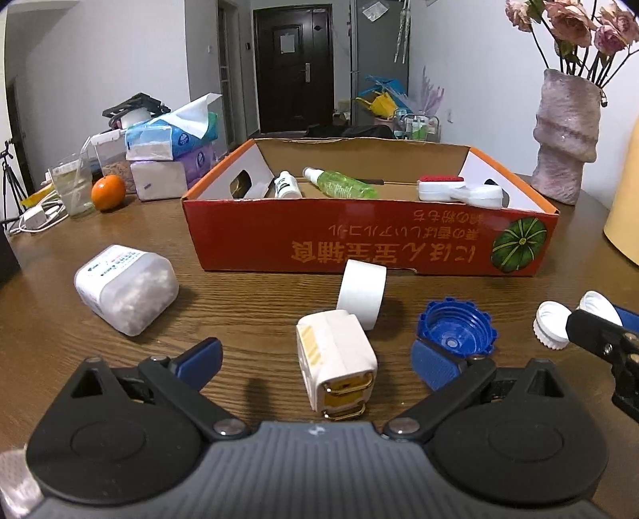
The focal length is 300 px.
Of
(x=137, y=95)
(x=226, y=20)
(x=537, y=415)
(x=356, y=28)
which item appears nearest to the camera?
(x=537, y=415)

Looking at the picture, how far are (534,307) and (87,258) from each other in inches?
19.01

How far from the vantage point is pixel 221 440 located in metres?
0.055

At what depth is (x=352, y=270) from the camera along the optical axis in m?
0.182

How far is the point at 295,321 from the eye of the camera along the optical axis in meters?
0.210

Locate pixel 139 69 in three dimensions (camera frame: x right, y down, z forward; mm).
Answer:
(-1640, -1807, 1928)

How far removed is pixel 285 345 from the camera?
0.194 meters

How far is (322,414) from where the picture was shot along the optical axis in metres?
0.148

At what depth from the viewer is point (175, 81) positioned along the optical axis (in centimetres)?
205.3

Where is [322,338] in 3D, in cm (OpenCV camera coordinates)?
(0.2, 3.6, 14.6)

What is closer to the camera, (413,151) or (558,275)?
(558,275)

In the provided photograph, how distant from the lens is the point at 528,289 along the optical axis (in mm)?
227

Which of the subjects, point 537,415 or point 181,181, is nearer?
point 537,415

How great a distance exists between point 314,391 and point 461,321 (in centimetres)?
11.9

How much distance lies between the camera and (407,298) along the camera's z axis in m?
0.226

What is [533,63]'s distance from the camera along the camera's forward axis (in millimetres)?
650

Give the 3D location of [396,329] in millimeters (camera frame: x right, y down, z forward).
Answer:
(55, 45, 201)

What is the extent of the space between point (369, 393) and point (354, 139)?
0.348 meters

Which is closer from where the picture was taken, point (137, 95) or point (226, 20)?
point (137, 95)

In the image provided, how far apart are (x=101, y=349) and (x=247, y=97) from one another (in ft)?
14.643

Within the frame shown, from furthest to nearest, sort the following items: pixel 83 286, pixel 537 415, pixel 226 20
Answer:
pixel 226 20
pixel 83 286
pixel 537 415

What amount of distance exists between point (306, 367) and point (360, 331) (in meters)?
0.033

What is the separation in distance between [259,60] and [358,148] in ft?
14.802
